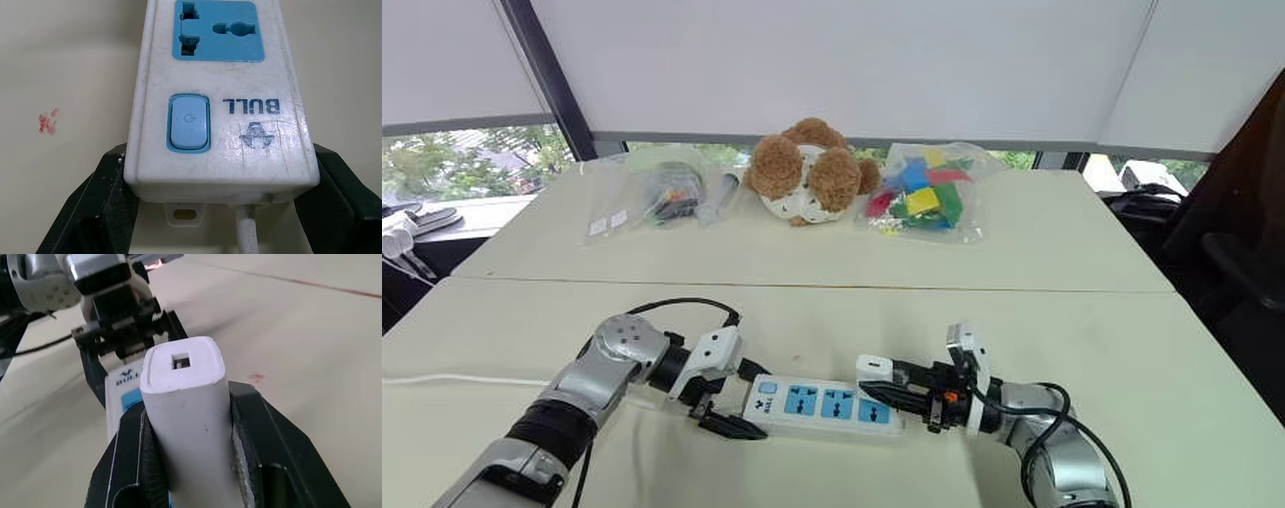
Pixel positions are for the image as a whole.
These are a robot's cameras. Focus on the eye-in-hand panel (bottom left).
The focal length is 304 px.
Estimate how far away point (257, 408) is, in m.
0.074
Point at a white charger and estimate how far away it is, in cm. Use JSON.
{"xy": [191, 418], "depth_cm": 7.3}
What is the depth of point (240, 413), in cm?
7.3
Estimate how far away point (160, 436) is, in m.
0.077
